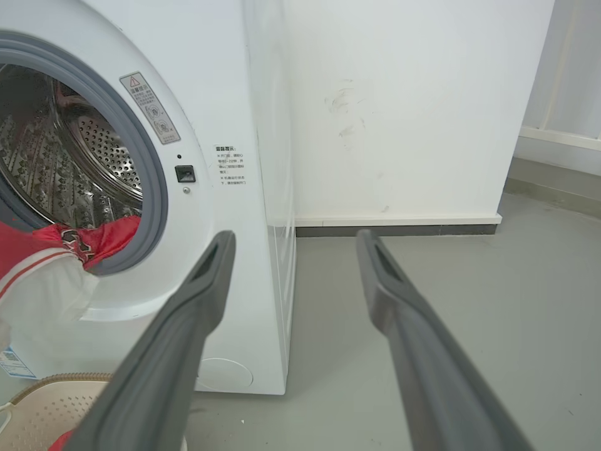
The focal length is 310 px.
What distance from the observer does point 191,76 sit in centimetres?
30.1

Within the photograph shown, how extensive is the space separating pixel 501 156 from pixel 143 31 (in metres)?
0.983

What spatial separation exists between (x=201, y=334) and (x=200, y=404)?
2.025 ft

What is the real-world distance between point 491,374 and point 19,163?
1.051 metres

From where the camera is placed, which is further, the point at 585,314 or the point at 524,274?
the point at 524,274

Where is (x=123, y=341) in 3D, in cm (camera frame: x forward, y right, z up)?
(52.1, -30.8, -20.0)

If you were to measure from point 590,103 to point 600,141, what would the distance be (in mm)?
159

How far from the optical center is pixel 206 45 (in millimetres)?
287

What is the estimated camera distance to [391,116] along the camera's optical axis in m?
0.881

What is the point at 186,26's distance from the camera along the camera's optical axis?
0.279 meters

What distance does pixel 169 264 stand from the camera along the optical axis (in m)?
0.455

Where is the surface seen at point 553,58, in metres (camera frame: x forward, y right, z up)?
(1.157, 0.965, 0.638)

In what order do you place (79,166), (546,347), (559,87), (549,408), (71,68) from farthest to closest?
1. (559,87)
2. (79,166)
3. (546,347)
4. (549,408)
5. (71,68)

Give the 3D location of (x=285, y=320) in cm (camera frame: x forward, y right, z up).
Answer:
(60.9, -3.0, -18.6)

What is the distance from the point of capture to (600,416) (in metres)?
0.549

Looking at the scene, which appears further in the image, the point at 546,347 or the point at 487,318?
the point at 487,318

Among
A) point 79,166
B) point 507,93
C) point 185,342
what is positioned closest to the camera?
point 185,342

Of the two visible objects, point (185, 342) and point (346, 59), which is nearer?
point (185, 342)

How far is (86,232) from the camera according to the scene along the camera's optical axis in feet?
1.641

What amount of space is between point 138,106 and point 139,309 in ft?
1.056

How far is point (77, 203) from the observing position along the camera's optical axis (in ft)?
2.342

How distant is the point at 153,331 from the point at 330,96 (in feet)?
2.919

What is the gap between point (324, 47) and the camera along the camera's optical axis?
2.634 ft
